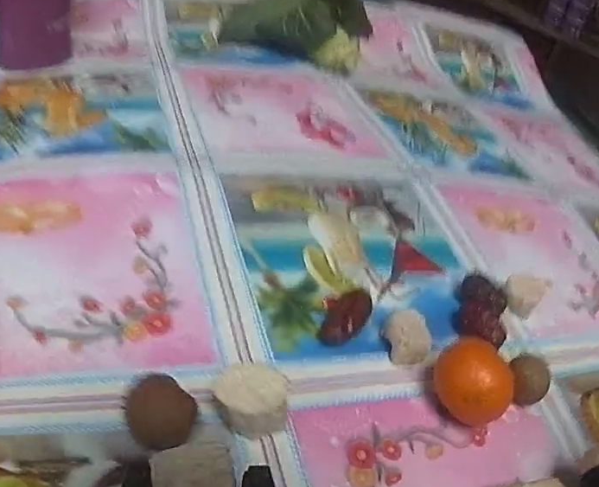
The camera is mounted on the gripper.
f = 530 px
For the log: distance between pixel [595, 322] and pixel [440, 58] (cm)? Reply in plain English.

36.7 cm

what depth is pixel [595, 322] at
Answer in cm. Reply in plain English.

28.9 cm or so.

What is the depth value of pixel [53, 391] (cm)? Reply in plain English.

About 16.8 cm from the camera.

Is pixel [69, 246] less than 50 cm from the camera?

Yes

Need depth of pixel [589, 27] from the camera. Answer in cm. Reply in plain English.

Roughly 134.5 cm.

